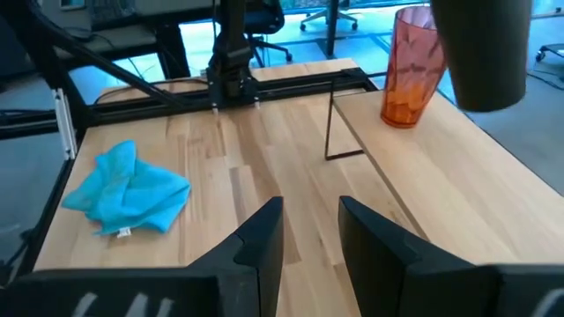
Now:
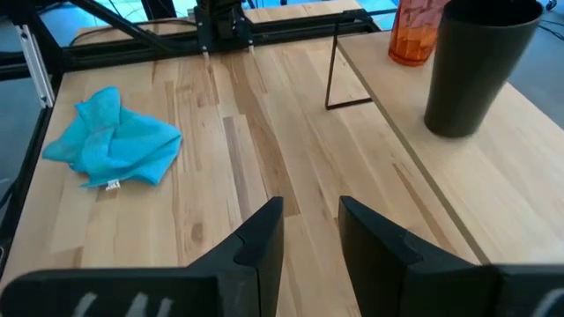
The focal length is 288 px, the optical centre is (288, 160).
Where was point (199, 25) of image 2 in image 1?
[210, 84]
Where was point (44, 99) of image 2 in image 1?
[68, 151]
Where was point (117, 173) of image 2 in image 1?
[129, 221]
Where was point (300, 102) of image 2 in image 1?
[302, 153]
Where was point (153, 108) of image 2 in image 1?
[165, 160]
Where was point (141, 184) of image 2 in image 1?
[150, 232]
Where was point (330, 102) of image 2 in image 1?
[329, 153]
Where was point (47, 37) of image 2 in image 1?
[76, 97]
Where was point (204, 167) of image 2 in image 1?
[210, 216]
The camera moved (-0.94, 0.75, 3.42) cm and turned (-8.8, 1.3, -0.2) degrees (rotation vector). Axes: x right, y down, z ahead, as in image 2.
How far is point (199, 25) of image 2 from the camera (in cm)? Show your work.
Match in image 1: (210, 84)
Lens distortion: small
Corrected for the turn = (210, 84) rotated by (8.8, -1.3, 0.2) degrees = (199, 33)
Parallax in y = 33 - 25 = 8 px, too small to triangulate
Depth ~ 69.6 cm
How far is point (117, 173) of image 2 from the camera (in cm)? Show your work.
Match in image 1: (129, 221)
Lens distortion: small
Corrected for the turn = (129, 221) rotated by (8.8, -1.3, 0.2) degrees = (124, 176)
Parallax in x = 124 - 117 = 7 px, too small to triangulate
Depth ~ 44.5 cm
